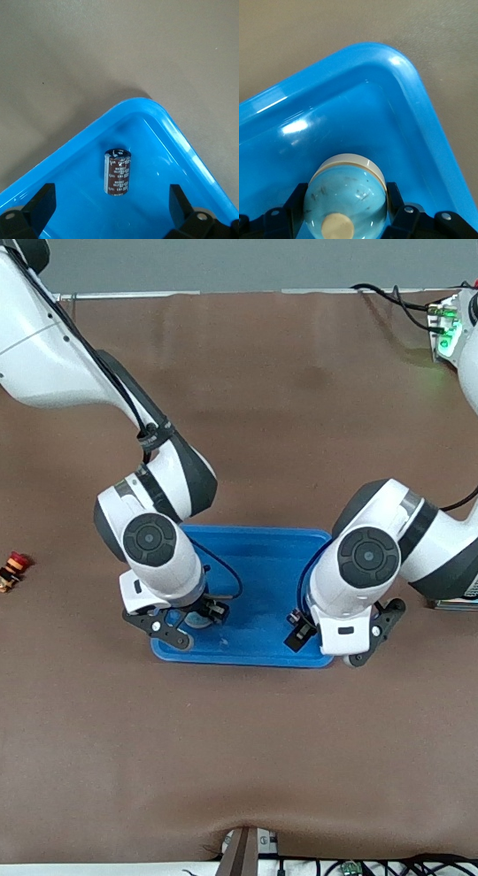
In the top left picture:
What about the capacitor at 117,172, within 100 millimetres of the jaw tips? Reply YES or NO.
YES
